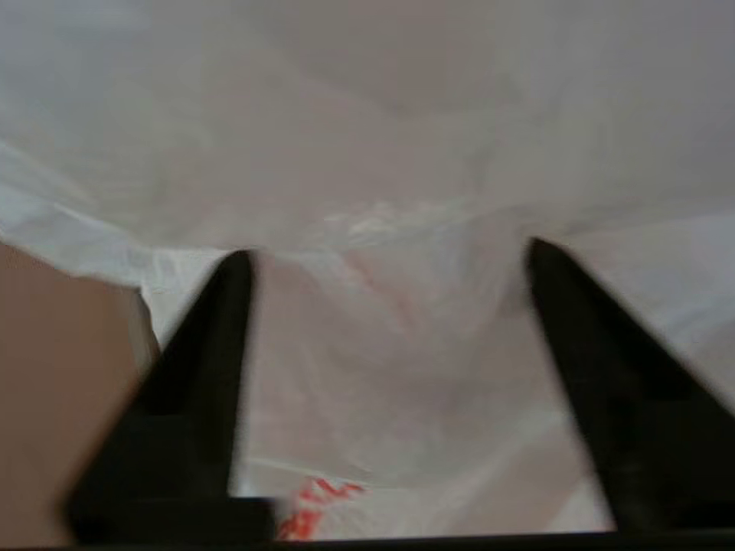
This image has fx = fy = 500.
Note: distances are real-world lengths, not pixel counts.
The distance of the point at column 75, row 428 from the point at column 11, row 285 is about 0.087 meters.
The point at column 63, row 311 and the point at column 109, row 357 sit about 0.039 meters from each other.
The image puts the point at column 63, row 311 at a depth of 0.225 meters.
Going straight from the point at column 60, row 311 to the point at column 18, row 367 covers 0.029 meters.
